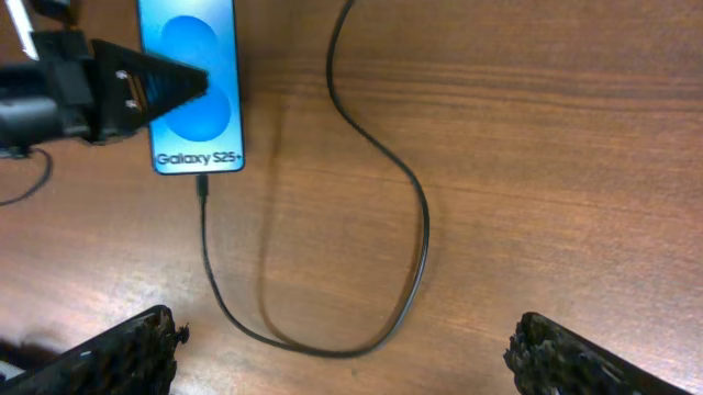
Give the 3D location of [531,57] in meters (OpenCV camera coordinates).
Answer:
(0.145, -0.110, 0.280)

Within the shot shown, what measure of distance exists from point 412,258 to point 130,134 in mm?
244

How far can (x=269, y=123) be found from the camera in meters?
0.352

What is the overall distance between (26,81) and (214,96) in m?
0.122

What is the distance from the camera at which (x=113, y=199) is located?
0.409 meters

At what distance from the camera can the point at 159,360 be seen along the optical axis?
0.087 meters

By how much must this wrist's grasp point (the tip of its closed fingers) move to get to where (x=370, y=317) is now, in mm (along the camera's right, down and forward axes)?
(19, 66, 201)

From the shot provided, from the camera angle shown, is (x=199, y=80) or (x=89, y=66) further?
(x=199, y=80)

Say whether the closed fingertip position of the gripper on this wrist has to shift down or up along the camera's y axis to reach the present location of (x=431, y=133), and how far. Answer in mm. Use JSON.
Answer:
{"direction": "up", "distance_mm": 88}

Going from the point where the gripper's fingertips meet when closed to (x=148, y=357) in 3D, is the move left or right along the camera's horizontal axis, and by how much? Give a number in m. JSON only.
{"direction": "left", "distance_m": 0.046}

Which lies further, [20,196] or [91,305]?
[20,196]

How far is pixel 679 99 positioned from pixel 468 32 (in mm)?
156

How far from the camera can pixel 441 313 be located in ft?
0.914

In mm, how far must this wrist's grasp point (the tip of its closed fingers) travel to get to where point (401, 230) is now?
207

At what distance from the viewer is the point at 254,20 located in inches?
14.74

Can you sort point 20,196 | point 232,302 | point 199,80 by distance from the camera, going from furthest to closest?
point 20,196, point 232,302, point 199,80

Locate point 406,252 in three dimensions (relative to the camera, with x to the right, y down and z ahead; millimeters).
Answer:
(48, 47, 293)

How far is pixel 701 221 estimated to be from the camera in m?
0.233

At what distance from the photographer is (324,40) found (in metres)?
0.343

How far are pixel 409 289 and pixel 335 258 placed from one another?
0.068 meters

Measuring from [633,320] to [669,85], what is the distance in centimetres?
16.6

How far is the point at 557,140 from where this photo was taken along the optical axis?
26.6cm

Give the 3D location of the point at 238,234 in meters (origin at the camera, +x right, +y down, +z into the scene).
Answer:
(-0.107, 0.037, 0.347)

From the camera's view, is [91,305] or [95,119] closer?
[95,119]

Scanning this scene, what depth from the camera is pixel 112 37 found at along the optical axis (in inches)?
17.46

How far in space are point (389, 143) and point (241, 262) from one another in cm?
18.0

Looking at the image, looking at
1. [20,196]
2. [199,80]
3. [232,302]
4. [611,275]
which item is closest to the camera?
[611,275]
